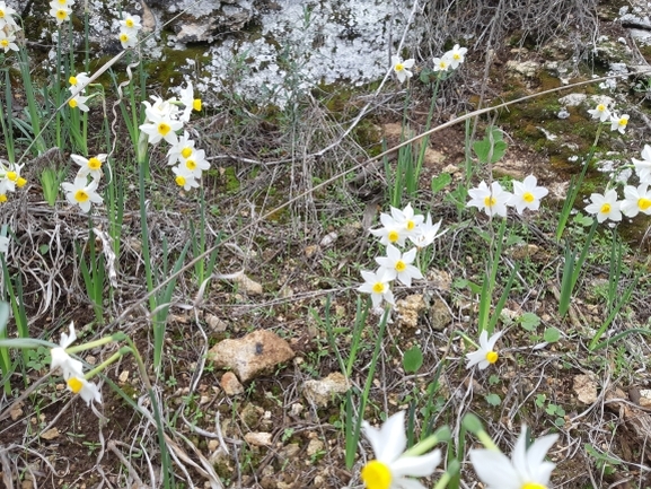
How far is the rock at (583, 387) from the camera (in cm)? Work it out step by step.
Edges: (585, 374), (585, 404)
Real size ~ 2.9 cm
Apparent size = 404 - 374 = 30 px
Focal length ~ 620 px
Distance = focal length * real size / apparent size = 620 * 2.9 / 30 = 59.9 cm
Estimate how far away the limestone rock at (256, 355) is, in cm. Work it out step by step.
Edges: (219, 367), (283, 338)
Real size ~ 6.8 cm
Apparent size = sqrt((283 - 219)**2 + (367 - 338)**2) = 70 px
Distance = focal length * real size / apparent size = 620 * 6.8 / 70 = 60.2 cm
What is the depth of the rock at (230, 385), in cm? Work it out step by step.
Edges: (224, 373), (238, 395)
Real size ~ 2.5 cm
Apparent size = sqrt((238 - 224)**2 + (395 - 373)**2) = 26 px
Distance = focal length * real size / apparent size = 620 * 2.5 / 26 = 59.6 cm
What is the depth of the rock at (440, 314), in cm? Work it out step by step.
Edges: (439, 297), (439, 330)
Real size ~ 3.5 cm
Apparent size = 330 - 297 = 33 px
Distance = focal length * real size / apparent size = 620 * 3.5 / 33 = 65.8 cm
